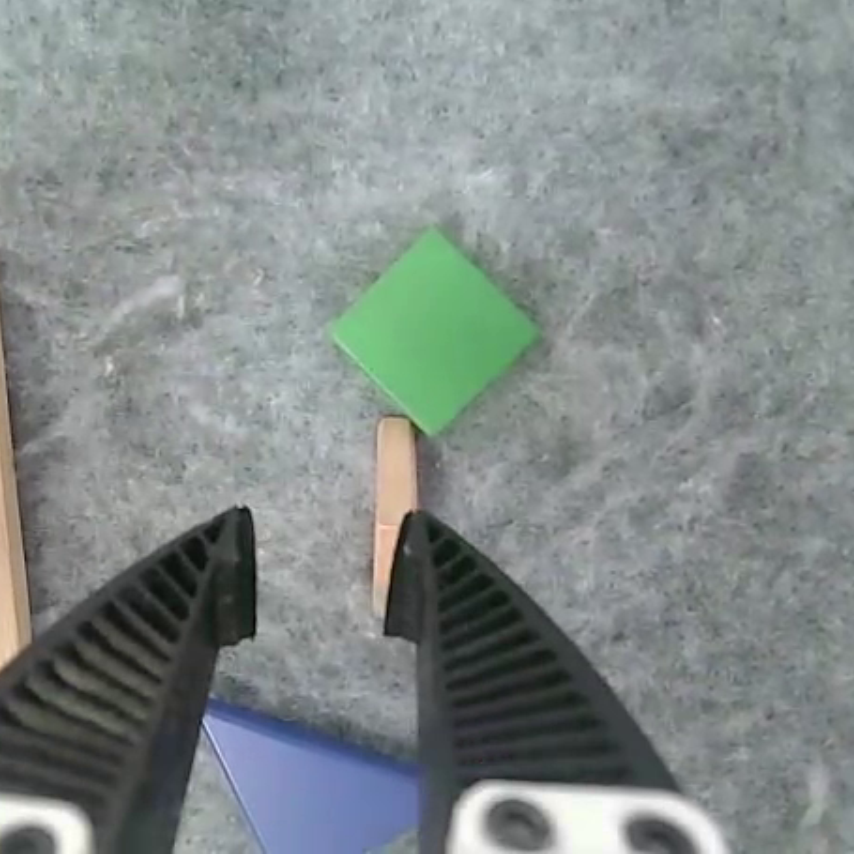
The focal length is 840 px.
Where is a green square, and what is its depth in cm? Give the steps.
Position in the image: (436, 329)
Endpoints: (379, 386), (487, 278)
Span in pixels = sqrt((487 - 379)^2 + (386 - 278)^2) = 153 px
Physical span: about 3.5 cm
Distance from the camera = focal length * physical span / span in pixels = 840 * 3.5 / 153 = 19.2 cm
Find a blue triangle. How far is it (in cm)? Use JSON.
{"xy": [314, 781], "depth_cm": 19.6}
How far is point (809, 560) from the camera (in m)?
0.199
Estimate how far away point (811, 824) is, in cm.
19.7
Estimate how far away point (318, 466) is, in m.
0.207
